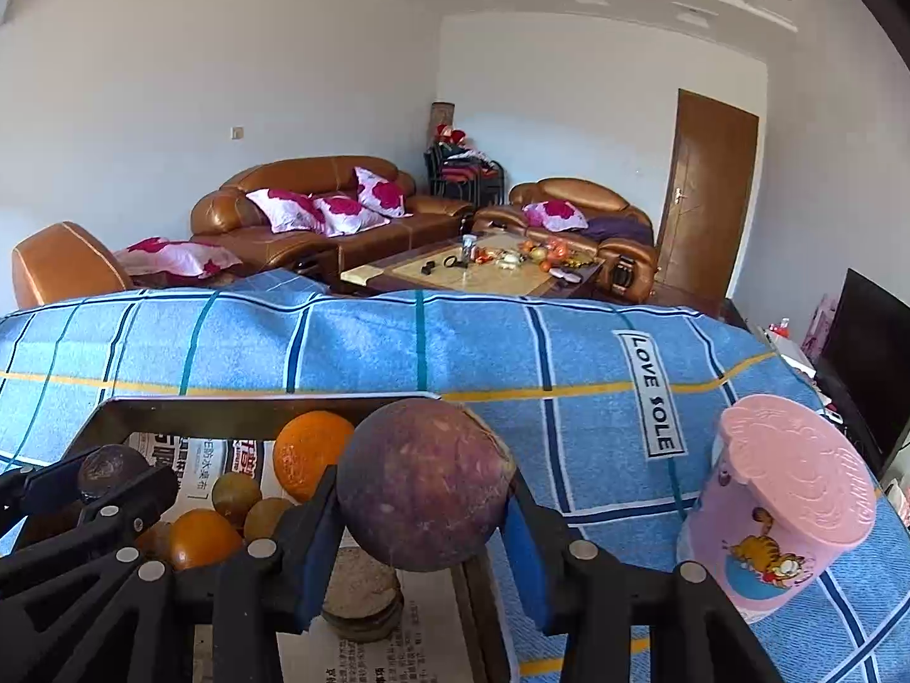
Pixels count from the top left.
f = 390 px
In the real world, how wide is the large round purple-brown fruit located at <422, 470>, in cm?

Roughly 4.5 centimeters.

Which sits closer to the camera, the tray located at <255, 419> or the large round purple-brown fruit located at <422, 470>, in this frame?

The large round purple-brown fruit.

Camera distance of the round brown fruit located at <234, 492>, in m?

Roughly 0.159 meters.

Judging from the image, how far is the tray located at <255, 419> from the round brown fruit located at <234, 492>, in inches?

Roughly 2.0 inches.

